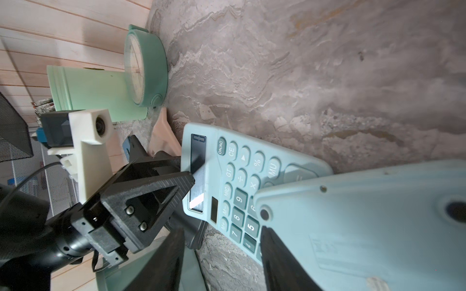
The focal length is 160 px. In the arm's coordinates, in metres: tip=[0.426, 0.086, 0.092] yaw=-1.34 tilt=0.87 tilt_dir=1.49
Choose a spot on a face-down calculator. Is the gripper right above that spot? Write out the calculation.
Face-down calculator: pixel (365, 214)
Going straight down, the gripper lands at: (267, 206)
Gap right in the picture: about 0.053 m
Gap up in the picture: about 0.015 m, after correcting for the viewing angle (in raw pixels, the point is below the landing spot)
Picture right, in the arm's axes = (cos(yaw), sin(yaw)) = (cos(-1.34), sin(-1.34)) = (0.229, -0.973)
Picture up, in the arm's axes = (-sin(yaw), cos(yaw)) = (0.973, 0.229)
Move = gap right * picture right + gap up * picture up = 0.053 * (0.229, -0.973) + 0.015 * (0.973, 0.229) = (0.027, -0.048) m
Target = tip + move = (0.426, 0.086) + (0.027, -0.048) = (0.453, 0.038) m
Distance to move = sqrt(0.027^2 + (-0.048)^2) = 0.055 m
Lined up (within 0.02 m)? 0.055 >= 0.02, so no
